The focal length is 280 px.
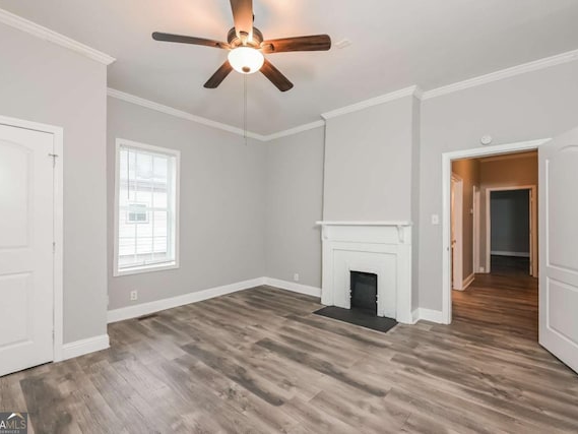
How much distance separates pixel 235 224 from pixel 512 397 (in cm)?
417

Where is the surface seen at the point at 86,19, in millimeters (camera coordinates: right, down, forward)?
(-1711, -1669, 2357)

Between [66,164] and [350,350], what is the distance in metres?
3.30

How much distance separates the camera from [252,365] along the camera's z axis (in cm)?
254

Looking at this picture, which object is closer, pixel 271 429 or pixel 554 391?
pixel 271 429

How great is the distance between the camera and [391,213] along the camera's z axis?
3.69 meters

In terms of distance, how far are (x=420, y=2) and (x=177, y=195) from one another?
364cm

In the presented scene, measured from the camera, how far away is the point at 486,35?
8.29 feet

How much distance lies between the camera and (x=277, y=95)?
374 cm

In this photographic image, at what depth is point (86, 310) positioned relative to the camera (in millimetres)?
2742

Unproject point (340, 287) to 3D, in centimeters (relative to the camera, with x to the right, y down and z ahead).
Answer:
(78, 105, 420)

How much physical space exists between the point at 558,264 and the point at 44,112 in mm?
4933

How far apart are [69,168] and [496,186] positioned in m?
8.54

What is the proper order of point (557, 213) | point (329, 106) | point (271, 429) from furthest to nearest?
point (329, 106)
point (557, 213)
point (271, 429)

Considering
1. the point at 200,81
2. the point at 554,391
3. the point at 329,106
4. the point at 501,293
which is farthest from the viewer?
the point at 501,293

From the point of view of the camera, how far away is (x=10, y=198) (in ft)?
7.74

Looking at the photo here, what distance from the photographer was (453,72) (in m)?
3.17

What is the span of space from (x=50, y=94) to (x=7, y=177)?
2.74 feet

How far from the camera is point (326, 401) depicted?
79.5 inches

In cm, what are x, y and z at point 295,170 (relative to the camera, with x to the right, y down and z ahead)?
(11, -87, 518)

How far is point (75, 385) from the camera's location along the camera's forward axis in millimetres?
2200

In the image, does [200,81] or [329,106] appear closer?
[200,81]

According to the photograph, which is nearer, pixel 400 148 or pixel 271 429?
pixel 271 429
